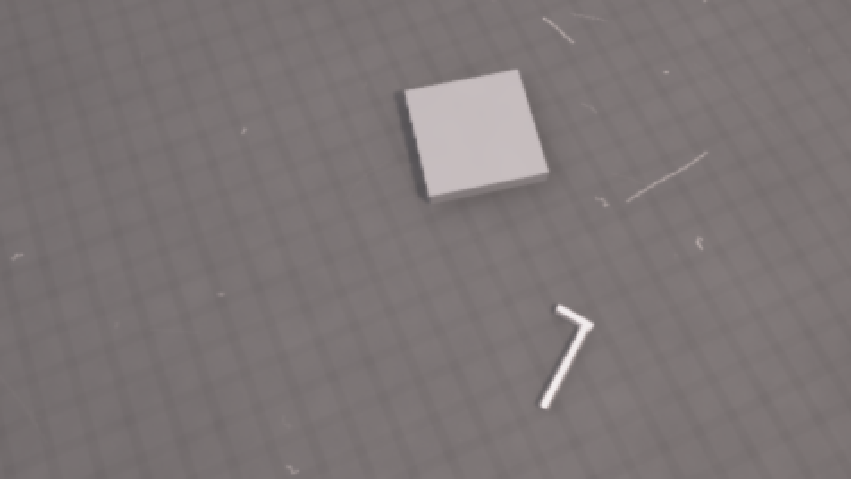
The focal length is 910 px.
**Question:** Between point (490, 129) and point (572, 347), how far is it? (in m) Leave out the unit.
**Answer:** 0.098

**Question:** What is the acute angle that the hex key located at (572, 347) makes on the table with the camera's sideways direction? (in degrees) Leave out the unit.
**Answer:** 59

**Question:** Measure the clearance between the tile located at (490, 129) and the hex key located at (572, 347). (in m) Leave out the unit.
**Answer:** 0.054

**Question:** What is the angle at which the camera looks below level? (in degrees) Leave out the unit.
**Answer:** 70

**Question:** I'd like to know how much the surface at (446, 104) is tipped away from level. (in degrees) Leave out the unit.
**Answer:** 0

